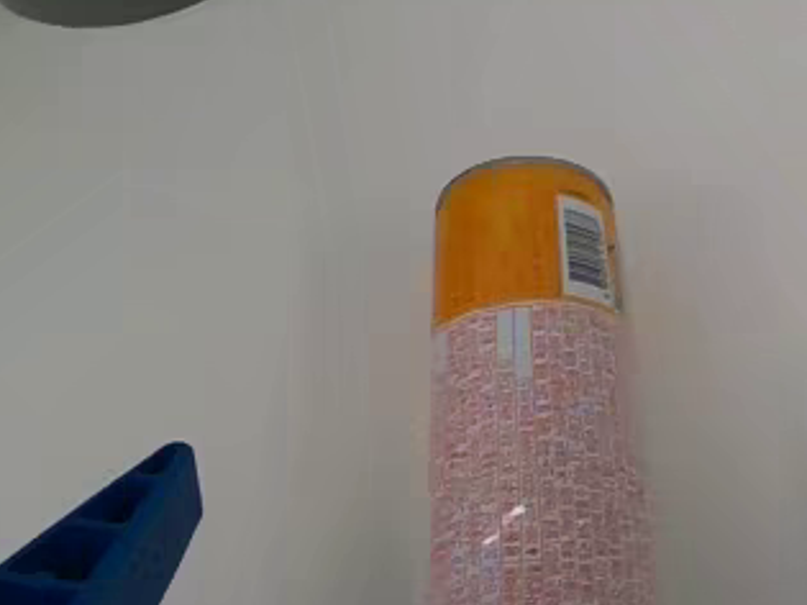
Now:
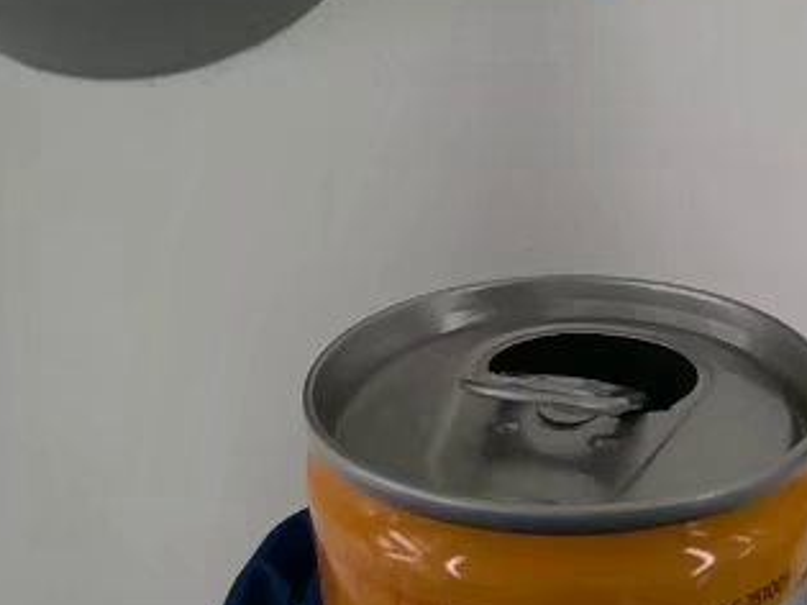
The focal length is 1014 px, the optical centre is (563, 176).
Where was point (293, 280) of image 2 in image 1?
[278, 115]
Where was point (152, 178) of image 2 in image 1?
[167, 74]
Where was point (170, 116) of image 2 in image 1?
[178, 36]
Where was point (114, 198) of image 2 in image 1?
[139, 92]
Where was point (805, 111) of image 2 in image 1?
out of view
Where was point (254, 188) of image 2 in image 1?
[244, 66]
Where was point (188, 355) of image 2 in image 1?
[202, 174]
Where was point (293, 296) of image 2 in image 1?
[278, 124]
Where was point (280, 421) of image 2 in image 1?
[275, 202]
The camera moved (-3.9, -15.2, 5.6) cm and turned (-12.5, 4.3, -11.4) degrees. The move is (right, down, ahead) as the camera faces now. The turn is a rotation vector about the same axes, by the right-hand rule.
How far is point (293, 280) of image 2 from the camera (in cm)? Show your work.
Same point in image 1: (278, 115)
Lens distortion: small
Without the rotation = (278, 115) rotated by (12.5, -4.3, 11.4) degrees = (221, -185)
Parallax in y = -185 - 280 = -465 px
Pixels from centre = -185 - 176 = -361 px
Depth = (focal length × move down - pixels from centre × move ahead) / parallax = (1014 × (-15.2) - (-361) × 5.6) / (-465) = (-15412.8 - (-2021.6)) / (-465) = -13391.2 / (-465) = 28.8 cm
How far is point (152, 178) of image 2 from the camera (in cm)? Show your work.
Same point in image 1: (167, 74)
Lens distortion: small
Without the rotation = (167, 74) rotated by (12.5, -4.3, 11.4) degrees = (105, -258)
Parallax in y = -258 - 178 = -436 px
Pixels from centre = -258 - 176 = -434 px
Depth = (focal length × move down - pixels from centre × move ahead) / parallax = (1014 × (-15.2) - (-434) × 5.6) / (-436) = (-15412.8 - (-2430.4)) / (-436) = -12982.4 / (-436) = 29.8 cm
